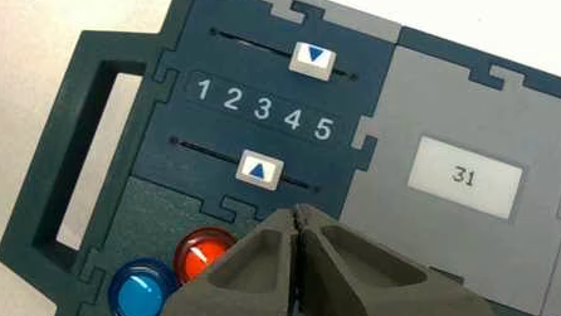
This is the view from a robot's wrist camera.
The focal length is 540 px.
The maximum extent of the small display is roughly five centimetres.
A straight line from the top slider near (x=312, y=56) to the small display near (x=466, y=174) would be nine centimetres long.
